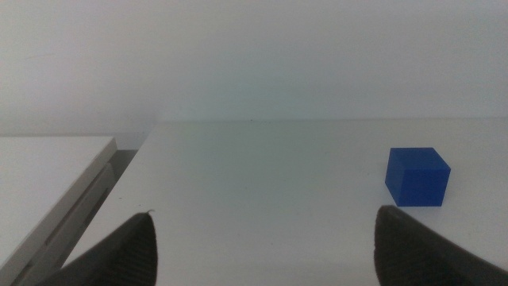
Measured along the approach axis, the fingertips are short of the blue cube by 25 cm.
